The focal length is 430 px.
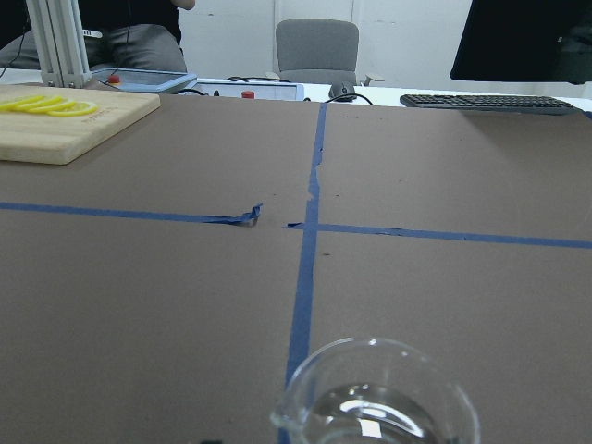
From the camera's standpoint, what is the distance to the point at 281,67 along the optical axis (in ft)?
7.418

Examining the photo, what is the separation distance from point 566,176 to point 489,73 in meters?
0.340

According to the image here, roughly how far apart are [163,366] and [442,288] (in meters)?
0.168

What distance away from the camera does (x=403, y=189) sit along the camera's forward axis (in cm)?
39.6

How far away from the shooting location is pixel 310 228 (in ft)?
1.062

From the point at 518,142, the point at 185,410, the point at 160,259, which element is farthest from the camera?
the point at 518,142

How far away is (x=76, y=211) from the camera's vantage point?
33.1 centimetres

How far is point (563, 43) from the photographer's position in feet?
2.346

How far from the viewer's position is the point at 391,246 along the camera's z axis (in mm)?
305

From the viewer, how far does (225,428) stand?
0.174 m

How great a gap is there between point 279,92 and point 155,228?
0.820 metres

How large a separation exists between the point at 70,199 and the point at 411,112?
0.487m

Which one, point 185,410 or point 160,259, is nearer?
point 185,410

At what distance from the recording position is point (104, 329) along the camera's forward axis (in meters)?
0.221

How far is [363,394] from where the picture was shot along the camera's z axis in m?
0.191

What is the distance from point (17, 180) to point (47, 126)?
106mm

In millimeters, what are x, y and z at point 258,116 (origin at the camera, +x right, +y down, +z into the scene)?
(-54, -146, 596)

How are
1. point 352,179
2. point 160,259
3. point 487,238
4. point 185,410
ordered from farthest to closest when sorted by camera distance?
point 352,179
point 487,238
point 160,259
point 185,410

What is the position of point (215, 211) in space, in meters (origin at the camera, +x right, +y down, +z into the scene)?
(-0.065, -0.007, 0.341)

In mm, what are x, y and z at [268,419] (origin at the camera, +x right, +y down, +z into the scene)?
(-12, 83, 179)

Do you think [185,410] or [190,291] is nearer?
[185,410]

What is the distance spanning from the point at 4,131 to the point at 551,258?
50.9 cm

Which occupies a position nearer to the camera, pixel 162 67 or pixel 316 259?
pixel 316 259
